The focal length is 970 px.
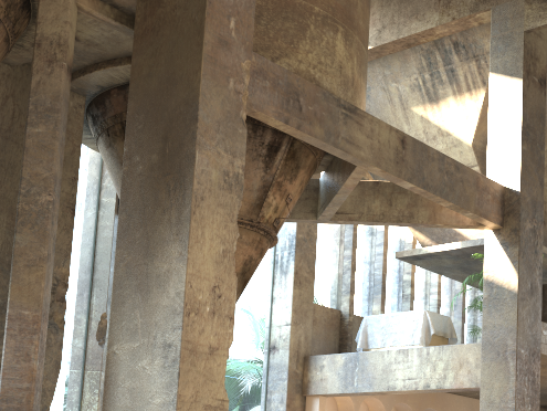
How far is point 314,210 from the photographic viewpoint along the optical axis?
15003 mm

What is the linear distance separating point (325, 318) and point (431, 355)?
123 inches

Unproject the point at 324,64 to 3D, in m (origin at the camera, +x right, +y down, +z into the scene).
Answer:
(0.63, -1.68, 12.23)

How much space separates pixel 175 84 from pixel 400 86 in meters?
8.96

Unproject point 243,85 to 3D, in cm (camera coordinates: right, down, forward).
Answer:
(-28, -113, 973)

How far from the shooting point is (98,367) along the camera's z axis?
14.5 meters

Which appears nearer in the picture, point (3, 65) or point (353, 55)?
point (3, 65)

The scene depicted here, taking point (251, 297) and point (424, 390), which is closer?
point (424, 390)

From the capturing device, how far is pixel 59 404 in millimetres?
47405

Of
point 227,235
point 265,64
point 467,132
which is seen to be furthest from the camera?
point 467,132

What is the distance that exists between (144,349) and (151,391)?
43cm

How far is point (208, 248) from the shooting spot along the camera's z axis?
9.01 meters

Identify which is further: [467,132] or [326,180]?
[467,132]

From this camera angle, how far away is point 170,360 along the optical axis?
862 centimetres

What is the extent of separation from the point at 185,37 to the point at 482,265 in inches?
422

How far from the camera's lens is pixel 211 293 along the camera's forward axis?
29.3ft

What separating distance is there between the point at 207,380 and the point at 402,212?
6804mm

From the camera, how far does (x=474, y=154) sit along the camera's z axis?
17458 mm

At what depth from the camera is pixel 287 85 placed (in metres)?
11.5

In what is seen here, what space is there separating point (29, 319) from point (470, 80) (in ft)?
33.2

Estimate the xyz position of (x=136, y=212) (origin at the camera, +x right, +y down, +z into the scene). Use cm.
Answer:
(-131, 8, 951)

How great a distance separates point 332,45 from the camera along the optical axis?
12.4m

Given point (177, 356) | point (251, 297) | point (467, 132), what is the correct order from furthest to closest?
1. point (251, 297)
2. point (467, 132)
3. point (177, 356)
